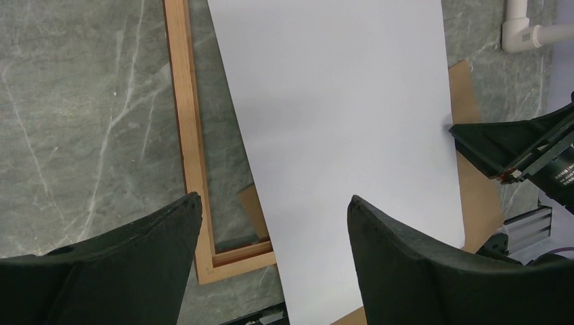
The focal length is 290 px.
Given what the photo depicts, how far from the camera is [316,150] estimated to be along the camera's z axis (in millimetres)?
340

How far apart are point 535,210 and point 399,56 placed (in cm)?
51.7

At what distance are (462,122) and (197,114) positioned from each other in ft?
1.33

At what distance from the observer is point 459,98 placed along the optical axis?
445 millimetres

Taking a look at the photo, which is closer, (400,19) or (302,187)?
(302,187)

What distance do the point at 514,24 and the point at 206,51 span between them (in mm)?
485

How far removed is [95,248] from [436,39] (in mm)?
469

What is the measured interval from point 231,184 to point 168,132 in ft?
0.26

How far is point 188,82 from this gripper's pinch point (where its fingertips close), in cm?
15.1

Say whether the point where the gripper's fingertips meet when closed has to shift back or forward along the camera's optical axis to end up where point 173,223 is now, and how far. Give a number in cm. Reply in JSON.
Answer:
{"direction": "back", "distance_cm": 3.9}

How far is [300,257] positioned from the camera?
34.5cm

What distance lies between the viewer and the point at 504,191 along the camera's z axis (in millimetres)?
546

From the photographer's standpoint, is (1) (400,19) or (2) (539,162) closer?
(2) (539,162)

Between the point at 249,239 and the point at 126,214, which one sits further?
the point at 249,239

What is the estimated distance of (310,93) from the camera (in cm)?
32.8

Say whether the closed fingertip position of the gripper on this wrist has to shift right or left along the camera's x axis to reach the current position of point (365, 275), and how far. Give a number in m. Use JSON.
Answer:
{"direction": "right", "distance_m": 0.037}

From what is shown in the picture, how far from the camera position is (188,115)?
0.815 ft

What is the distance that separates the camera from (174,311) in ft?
0.37

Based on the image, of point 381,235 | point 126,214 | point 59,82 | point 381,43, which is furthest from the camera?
point 381,43

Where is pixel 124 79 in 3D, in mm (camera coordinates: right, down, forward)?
(-136, -71, 244)

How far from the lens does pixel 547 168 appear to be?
335 millimetres

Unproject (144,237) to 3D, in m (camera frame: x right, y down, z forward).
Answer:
(-0.043, 0.022, 0.088)

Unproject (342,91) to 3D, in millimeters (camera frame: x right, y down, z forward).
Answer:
(66, -86, 347)

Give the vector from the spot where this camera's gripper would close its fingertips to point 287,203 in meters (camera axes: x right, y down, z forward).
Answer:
(0.007, 0.027, 0.181)

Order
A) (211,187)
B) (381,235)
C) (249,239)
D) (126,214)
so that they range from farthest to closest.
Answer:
(249,239), (211,187), (126,214), (381,235)

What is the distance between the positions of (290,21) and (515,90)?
46.3 cm

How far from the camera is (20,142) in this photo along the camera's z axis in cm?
21.9
